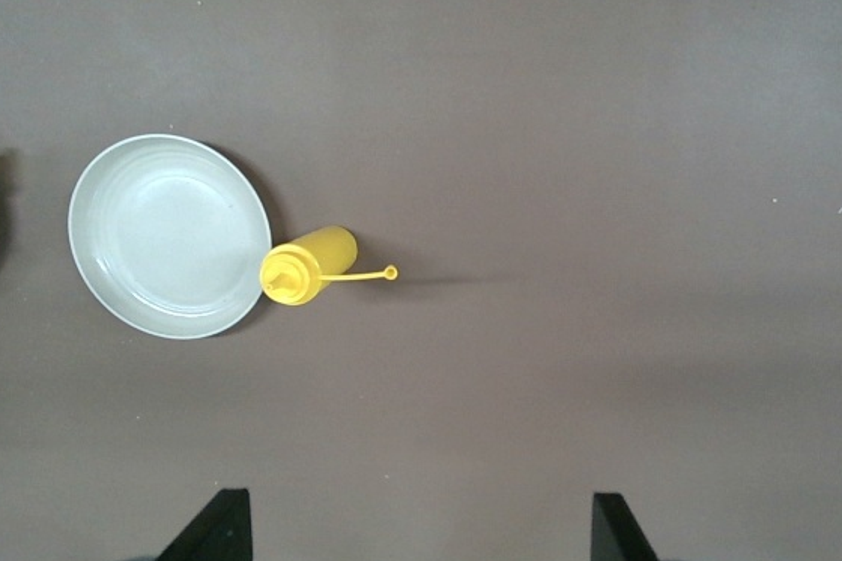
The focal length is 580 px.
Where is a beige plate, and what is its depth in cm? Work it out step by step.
Pixel: (169, 235)
Edges: (145, 332), (190, 140)
Apparent size = √((190 - 145)² + (332 - 140)²) = 197 px
Real size ≈ 19.8 cm
Distance = focal length · real size / apparent size = 580 · 19.8 / 197 = 58.3 cm
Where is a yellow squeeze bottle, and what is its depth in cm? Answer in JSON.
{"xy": [305, 271], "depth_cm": 43.3}
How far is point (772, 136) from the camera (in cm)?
54.1
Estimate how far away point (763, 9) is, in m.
0.516
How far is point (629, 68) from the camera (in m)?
0.531
